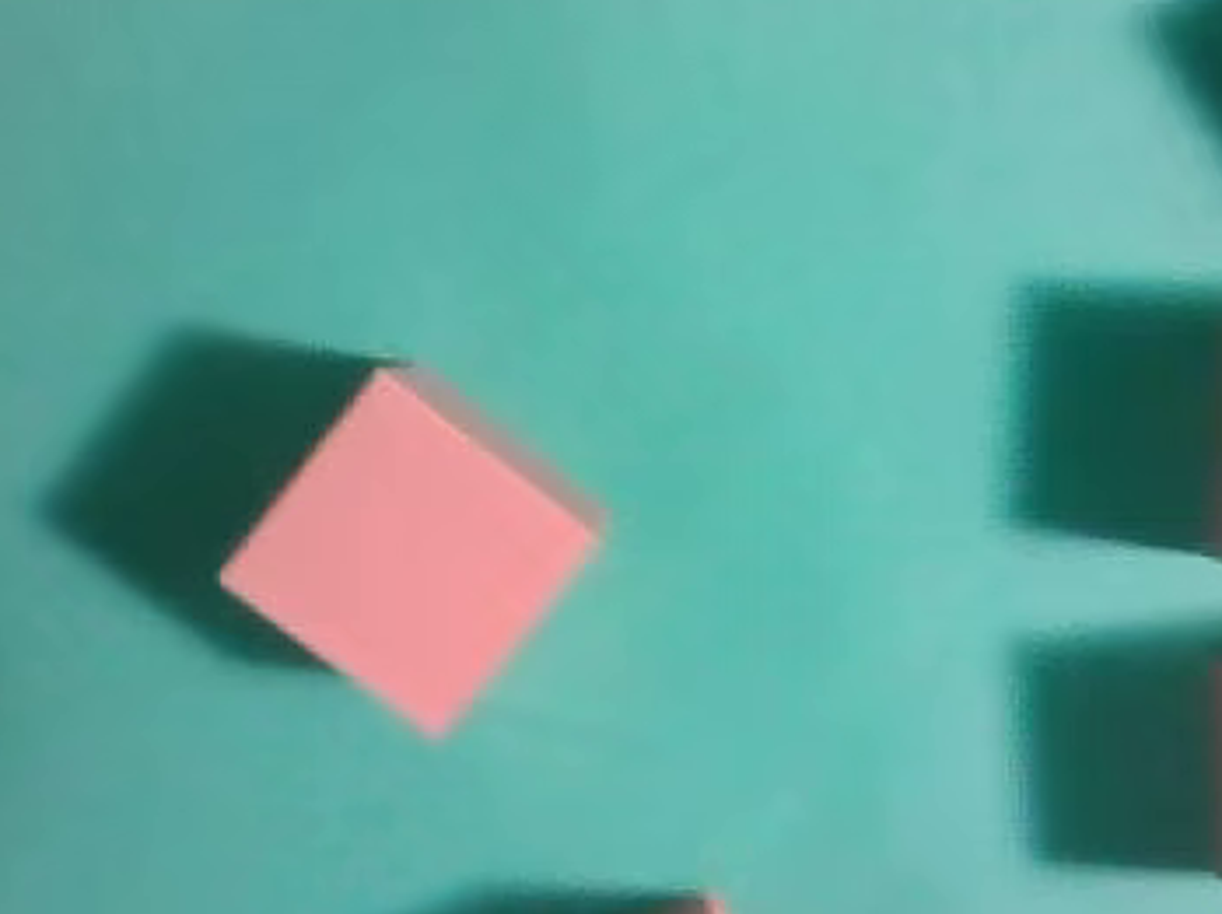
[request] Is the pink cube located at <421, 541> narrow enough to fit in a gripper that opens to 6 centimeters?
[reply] Yes.
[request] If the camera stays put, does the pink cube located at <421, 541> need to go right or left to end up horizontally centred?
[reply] Right.
